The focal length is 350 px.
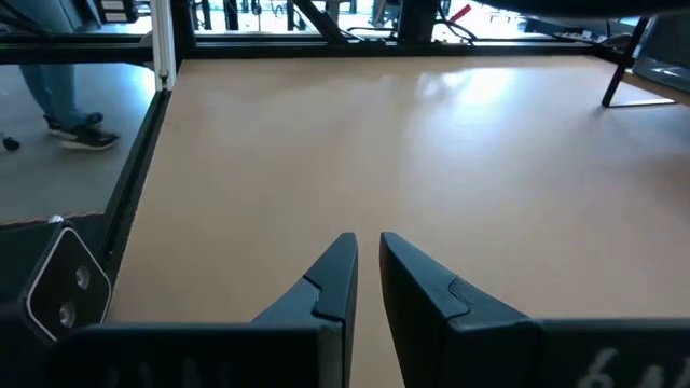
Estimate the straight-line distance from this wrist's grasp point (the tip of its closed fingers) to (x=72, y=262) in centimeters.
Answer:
11.9

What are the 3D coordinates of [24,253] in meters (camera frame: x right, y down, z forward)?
(-0.111, 0.020, 0.121)

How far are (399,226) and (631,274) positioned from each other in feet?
0.455

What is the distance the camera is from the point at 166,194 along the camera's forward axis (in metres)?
0.236

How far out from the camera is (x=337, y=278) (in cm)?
7.5

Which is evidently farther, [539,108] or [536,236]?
[539,108]

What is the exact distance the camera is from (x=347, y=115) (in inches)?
14.02

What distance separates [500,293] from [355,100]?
0.264 m

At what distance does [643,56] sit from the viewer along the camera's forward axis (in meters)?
0.382

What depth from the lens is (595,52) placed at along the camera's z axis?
0.618m

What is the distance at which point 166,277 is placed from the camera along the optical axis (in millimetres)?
181

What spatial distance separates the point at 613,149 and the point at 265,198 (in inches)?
13.09

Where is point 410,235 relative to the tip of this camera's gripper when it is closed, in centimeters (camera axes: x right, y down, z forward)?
(3.0, 0.6, 11.2)

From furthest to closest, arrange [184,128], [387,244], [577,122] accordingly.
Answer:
[577,122], [184,128], [387,244]

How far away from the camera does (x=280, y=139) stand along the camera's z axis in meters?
0.308

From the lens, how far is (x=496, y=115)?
38.0 centimetres

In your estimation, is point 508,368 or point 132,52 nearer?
point 508,368

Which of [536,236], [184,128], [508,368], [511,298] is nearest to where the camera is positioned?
[508,368]

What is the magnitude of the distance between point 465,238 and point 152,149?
0.811ft

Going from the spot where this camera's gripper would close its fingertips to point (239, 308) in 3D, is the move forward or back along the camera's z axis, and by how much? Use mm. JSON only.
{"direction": "forward", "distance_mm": 60}

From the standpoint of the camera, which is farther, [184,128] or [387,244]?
[184,128]

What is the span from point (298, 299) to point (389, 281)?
0.036 m

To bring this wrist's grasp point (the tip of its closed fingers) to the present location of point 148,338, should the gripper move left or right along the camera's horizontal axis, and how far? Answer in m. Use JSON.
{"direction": "left", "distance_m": 0.030}

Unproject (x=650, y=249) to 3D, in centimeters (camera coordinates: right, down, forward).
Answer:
(19.7, 3.5, 22.6)

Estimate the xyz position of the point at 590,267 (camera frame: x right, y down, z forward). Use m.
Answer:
(0.146, 0.043, 0.209)

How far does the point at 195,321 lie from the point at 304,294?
4.70 inches

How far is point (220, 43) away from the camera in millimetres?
467
